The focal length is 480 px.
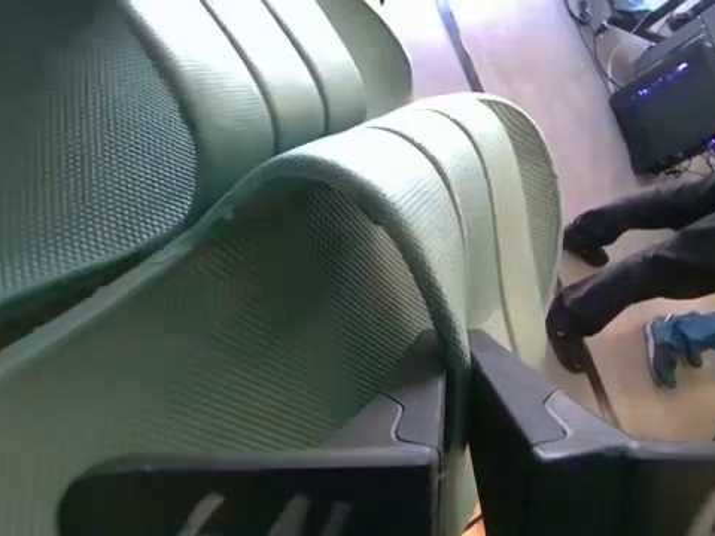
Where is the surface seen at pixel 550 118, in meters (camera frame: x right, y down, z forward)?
(0.837, -0.648, 2.010)

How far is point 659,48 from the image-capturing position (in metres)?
2.443

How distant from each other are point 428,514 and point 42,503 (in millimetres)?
99

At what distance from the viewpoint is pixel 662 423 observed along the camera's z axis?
5.678 feet

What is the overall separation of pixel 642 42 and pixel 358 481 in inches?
135.25

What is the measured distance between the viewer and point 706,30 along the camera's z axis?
86.90 inches

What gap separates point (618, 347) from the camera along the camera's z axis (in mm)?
1740

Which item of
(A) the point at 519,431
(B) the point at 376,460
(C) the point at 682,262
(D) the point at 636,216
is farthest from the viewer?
(D) the point at 636,216

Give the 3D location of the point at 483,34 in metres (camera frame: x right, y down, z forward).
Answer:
(0.526, -0.969, 1.958)

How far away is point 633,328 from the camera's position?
1.828 metres

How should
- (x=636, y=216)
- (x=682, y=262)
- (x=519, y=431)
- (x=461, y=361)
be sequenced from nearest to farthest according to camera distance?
(x=519, y=431) → (x=461, y=361) → (x=682, y=262) → (x=636, y=216)

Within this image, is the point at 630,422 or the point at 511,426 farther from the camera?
the point at 630,422

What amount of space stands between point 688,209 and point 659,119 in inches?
43.64

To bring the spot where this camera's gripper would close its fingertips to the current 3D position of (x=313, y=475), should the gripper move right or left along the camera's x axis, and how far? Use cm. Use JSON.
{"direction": "left", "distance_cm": 2.5}

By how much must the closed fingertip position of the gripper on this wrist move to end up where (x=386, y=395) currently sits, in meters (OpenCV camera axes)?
(-0.018, 0.000, -0.034)

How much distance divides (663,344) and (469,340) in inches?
84.50

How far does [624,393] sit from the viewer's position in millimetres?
1675

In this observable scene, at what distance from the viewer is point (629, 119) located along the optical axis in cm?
229.4

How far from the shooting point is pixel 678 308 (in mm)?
2035

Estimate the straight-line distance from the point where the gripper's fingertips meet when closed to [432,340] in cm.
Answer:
1.4

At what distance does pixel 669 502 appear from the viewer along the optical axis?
1.29 inches

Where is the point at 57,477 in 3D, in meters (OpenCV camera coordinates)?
(-0.061, 0.043, 0.105)

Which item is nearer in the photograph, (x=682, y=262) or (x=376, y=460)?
(x=376, y=460)

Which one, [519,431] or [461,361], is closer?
[519,431]

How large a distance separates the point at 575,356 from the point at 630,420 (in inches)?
15.11

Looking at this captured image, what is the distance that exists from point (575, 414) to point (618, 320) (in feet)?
6.565

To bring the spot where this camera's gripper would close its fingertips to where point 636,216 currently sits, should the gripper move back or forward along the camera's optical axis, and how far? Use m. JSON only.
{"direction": "forward", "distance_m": 1.359}
